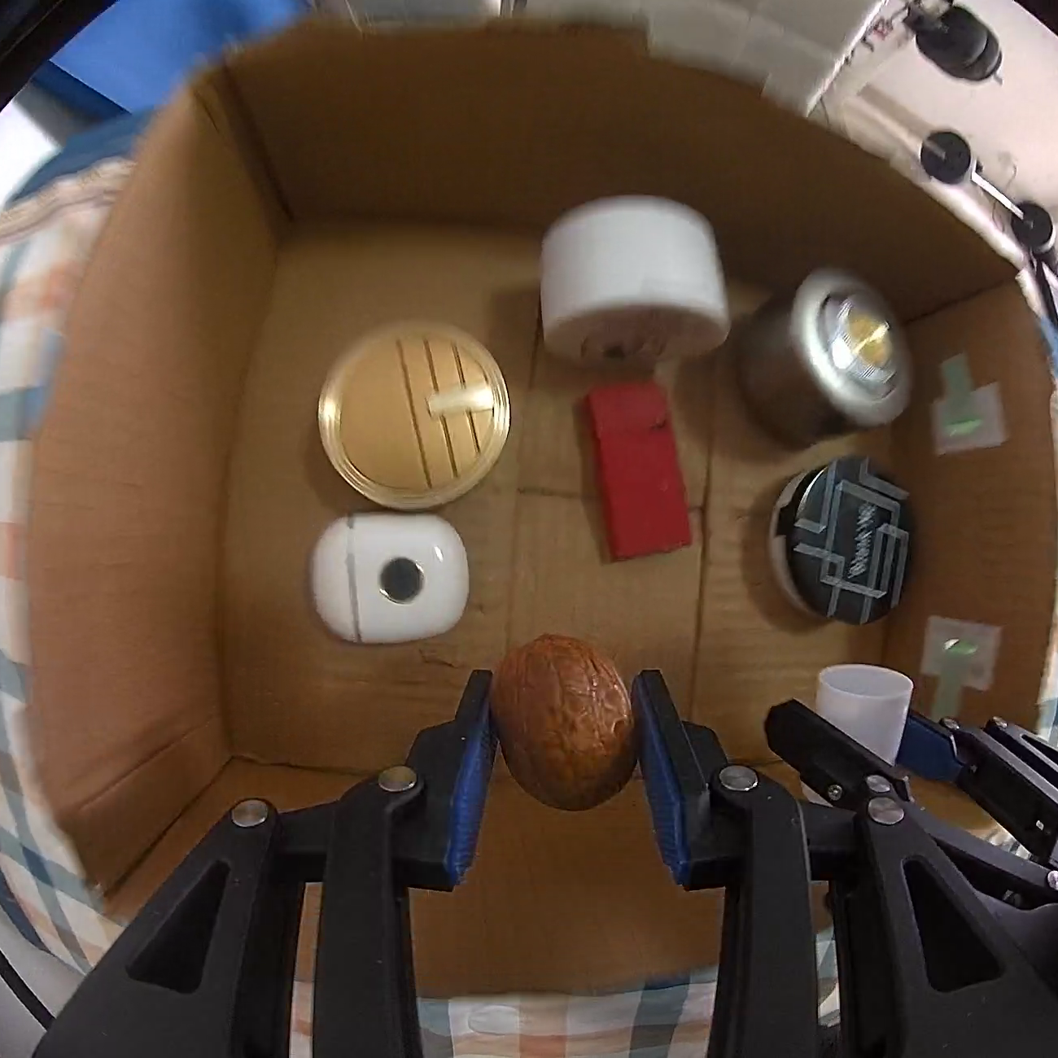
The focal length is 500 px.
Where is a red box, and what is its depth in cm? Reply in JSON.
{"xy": [641, 473], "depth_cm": 19.2}
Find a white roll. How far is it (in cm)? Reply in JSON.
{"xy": [633, 269], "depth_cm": 13.3}
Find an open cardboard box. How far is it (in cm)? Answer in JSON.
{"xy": [153, 408], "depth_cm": 10.7}
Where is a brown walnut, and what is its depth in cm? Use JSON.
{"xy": [564, 721], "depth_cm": 9.3}
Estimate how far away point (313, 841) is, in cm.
6.2
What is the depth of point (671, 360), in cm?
20.0
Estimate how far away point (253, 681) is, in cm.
16.6
